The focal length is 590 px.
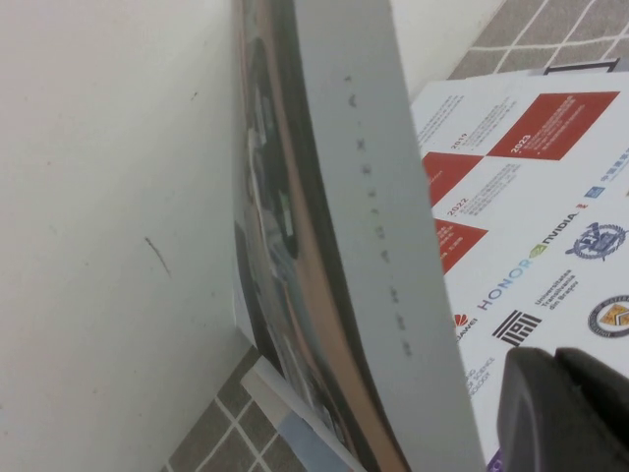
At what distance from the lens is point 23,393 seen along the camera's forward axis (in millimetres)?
349

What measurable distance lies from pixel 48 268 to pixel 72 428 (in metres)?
0.105

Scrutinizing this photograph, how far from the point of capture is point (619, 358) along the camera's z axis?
18.0cm

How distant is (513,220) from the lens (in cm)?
26.3

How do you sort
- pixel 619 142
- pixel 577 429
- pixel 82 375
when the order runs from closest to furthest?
pixel 577 429
pixel 619 142
pixel 82 375

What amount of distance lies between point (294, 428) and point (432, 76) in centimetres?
27.2

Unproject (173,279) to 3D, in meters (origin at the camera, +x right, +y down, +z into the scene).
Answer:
(-0.086, 0.022, 0.374)

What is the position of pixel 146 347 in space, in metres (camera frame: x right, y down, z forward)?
(-0.104, 0.065, 0.378)

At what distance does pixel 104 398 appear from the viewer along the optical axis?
37.4 cm

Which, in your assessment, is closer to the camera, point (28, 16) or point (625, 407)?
point (625, 407)

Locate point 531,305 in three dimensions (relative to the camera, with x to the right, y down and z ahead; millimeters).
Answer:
(81, 22, 220)

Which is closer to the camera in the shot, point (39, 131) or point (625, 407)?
point (625, 407)

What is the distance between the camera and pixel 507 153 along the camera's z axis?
0.993 feet

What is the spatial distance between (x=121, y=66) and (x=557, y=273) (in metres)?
0.244

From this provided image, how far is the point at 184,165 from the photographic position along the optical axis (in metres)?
0.357

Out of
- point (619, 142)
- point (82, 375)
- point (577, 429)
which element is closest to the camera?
point (577, 429)

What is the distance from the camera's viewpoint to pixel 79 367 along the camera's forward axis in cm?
36.0

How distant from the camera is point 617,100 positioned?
0.898 ft

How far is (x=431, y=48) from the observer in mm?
424

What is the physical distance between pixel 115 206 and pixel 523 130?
228mm

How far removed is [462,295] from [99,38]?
0.227 meters

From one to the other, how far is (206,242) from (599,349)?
249 mm

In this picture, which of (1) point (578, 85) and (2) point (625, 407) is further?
(1) point (578, 85)
